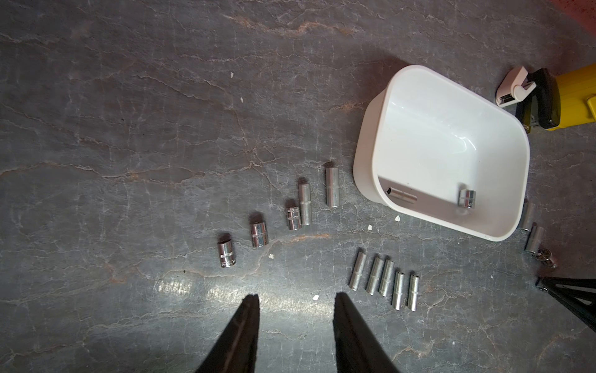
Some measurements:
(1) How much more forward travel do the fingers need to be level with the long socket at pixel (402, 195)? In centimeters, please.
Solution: 20.6 cm
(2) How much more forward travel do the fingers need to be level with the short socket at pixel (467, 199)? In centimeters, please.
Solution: 21.8 cm
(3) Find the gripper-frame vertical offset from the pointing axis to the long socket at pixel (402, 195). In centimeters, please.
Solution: 6.4 cm down
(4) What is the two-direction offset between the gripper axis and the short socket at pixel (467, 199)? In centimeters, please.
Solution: 26.8 cm to the right, 7.7 cm down
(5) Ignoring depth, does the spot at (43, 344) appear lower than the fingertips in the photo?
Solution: yes
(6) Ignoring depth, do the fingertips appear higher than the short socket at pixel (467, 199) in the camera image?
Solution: no
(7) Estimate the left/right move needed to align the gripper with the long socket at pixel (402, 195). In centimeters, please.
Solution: 15.7 cm to the right
